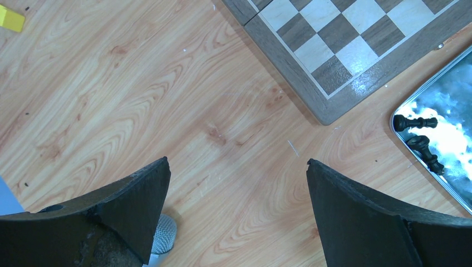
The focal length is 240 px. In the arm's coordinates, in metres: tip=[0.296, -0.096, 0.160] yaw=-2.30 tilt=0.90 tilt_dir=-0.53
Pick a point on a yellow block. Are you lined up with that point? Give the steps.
Yellow block: at (12, 19)
Spot straight below the gripper: (267, 148)
Error right in the picture ≈ -0.367 m
Error up in the picture ≈ 0.179 m
Picture right, in the arm's axes = (cos(yaw), sin(yaw)) = (cos(-2.30), sin(-2.30)) = (-0.666, -0.746)
Picture up, in the arm's axes = (-sin(yaw), cos(yaw)) = (0.746, -0.666)
Move = error right · picture right + error up · picture up = -0.367 · (-0.666, -0.746) + 0.179 · (0.746, -0.666) = (0.378, 0.155) m
Goal = tip + move = (0.296, -0.096) + (0.378, 0.155) = (0.674, 0.059) m
Distance to move = √(0.378² + 0.155²) = 0.409 m
Lined up (within 0.02 m)? 0.409 ≥ 0.02, so no
